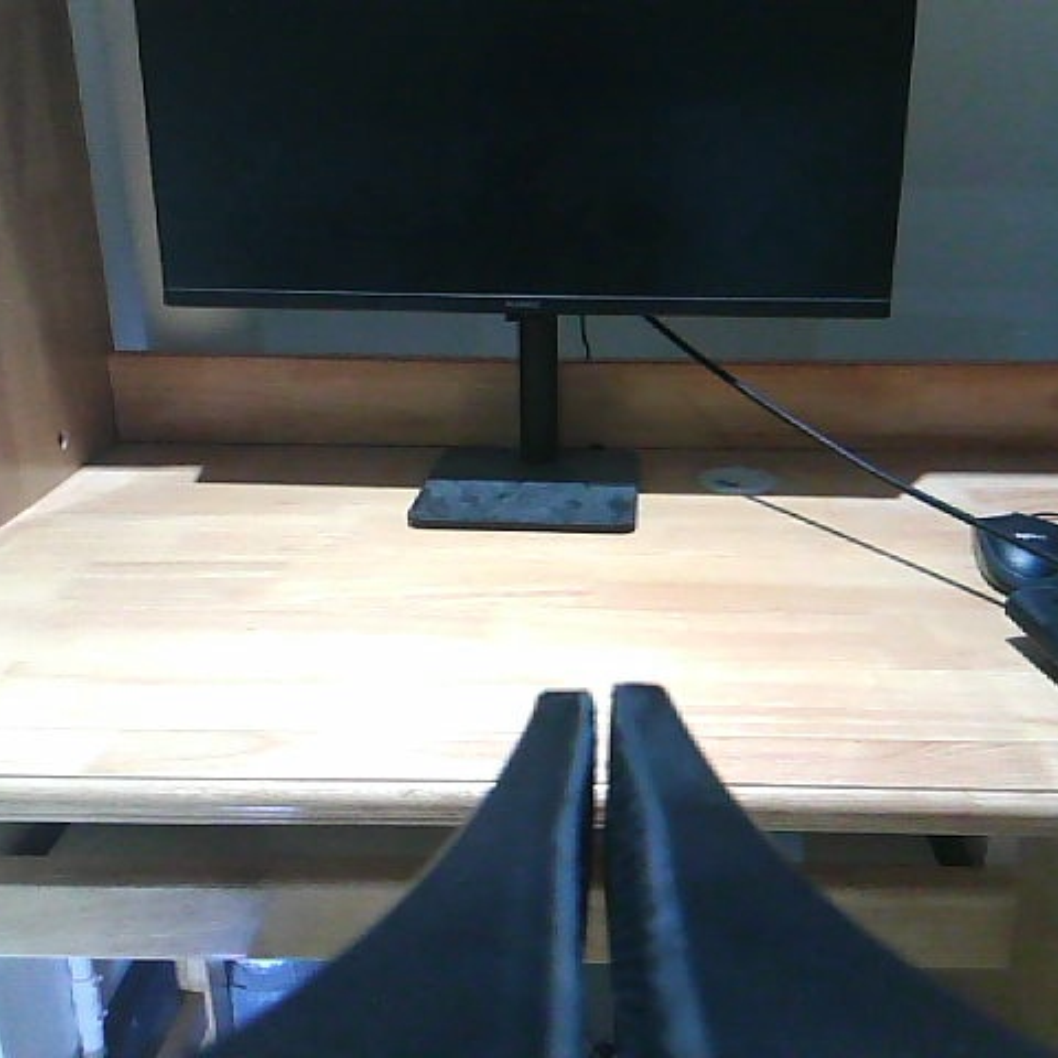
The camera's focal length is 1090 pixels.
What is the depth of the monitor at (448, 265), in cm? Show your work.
Real size ≈ 55.1 cm
Edges: (162, 265), (893, 265)
Size in pixels = 893 - 162 = 731 px
Depth = focal length * real size / size in pixels = 1090 * 55.1 / 731 = 82.2 cm
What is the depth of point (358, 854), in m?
0.556
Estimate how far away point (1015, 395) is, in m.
1.005
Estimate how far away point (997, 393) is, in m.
1.004
